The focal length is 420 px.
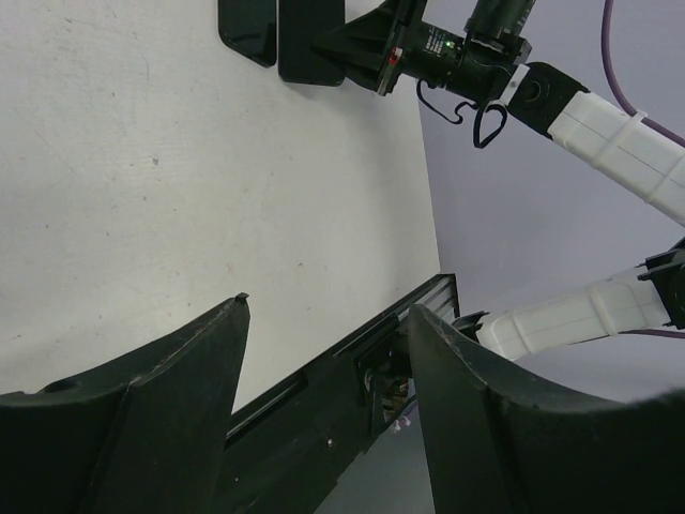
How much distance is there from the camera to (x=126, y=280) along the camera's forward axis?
0.971 feet

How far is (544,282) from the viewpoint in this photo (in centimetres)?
78.7

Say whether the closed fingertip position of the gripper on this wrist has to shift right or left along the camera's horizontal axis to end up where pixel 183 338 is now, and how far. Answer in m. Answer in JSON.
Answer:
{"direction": "left", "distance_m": 0.034}

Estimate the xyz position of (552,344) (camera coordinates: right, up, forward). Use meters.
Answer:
(0.247, -0.096, 0.485)

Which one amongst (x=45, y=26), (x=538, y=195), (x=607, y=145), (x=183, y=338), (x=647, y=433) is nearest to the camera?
(x=647, y=433)

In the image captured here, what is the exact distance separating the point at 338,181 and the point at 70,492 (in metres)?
0.492

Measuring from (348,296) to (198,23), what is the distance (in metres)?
0.335

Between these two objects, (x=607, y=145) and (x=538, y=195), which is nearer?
(x=607, y=145)

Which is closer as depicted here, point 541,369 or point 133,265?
point 133,265

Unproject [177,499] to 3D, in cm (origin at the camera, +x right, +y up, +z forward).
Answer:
(-3.5, -5.1, 9.0)

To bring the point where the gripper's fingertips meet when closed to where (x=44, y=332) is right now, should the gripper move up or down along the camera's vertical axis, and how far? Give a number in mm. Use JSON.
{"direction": "down", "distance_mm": 25}

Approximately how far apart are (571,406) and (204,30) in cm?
40.6

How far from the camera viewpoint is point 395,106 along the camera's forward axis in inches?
27.06

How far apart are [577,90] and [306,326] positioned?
36.7 centimetres

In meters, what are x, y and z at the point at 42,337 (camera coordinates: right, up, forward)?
(-0.179, -0.046, 0.250)

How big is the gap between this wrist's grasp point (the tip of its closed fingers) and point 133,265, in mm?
209

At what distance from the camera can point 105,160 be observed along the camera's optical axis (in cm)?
28.7

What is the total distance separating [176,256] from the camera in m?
0.330

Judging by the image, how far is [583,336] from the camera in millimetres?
465

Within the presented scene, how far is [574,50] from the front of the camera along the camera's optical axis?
0.674 m

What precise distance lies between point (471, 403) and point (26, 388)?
0.269 metres

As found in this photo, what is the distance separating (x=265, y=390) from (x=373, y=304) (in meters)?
0.229

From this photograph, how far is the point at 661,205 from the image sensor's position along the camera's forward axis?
40.2 cm

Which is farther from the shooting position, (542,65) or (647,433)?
(542,65)

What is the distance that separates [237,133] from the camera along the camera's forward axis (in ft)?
1.280

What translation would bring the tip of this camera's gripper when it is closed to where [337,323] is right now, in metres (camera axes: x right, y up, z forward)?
(0.002, -0.058, 0.366)

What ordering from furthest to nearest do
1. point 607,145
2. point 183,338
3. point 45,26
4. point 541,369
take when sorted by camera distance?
point 541,369 → point 607,145 → point 45,26 → point 183,338
